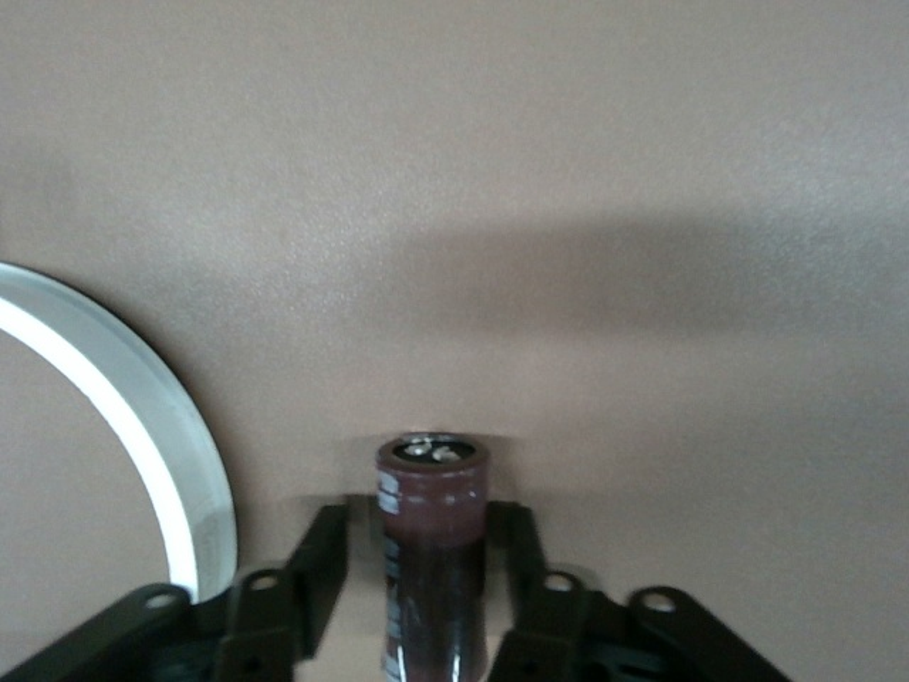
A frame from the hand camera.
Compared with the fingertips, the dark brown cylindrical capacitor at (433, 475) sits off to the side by 0.005 meters to the right.
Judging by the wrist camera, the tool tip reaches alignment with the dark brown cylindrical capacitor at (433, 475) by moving up.
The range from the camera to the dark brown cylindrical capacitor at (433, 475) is 0.129 meters.
